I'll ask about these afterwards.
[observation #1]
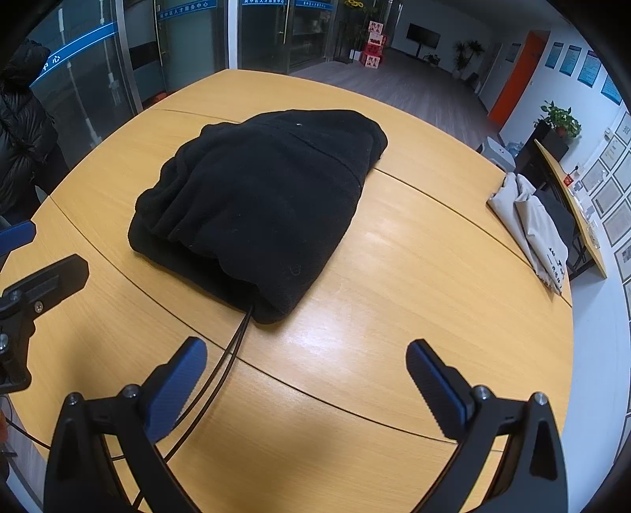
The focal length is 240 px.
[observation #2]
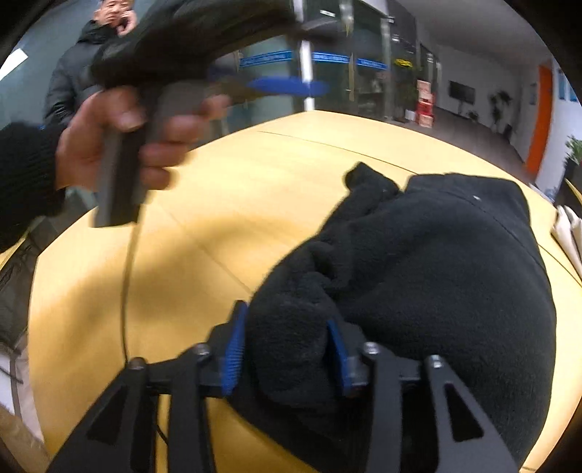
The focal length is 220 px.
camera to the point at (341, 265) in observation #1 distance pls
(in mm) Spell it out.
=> three hundred seventeen millimetres
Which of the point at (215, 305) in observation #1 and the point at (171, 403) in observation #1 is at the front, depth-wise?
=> the point at (171, 403) in observation #1
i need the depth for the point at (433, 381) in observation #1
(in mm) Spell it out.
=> eighty-eight millimetres
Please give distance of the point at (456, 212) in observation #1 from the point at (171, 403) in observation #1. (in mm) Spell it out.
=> four hundred ninety-four millimetres
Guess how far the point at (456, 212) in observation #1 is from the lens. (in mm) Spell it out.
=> three hundred ninety-five millimetres
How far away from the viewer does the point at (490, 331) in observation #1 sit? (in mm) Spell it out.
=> two hundred ninety millimetres
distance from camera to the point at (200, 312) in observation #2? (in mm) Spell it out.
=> two hundred one millimetres
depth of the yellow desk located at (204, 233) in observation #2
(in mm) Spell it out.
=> two hundred eighty-four millimetres
